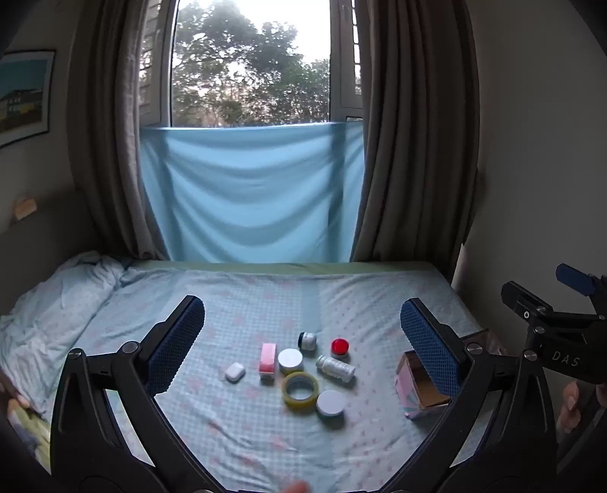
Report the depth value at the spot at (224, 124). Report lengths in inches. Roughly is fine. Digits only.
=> 42
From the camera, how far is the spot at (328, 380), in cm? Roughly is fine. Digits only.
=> 53
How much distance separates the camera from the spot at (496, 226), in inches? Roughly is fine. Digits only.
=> 29
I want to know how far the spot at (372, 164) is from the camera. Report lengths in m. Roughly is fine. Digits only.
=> 0.91
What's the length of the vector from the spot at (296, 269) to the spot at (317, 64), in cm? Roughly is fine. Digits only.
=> 102
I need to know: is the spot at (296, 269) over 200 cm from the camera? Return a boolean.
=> false
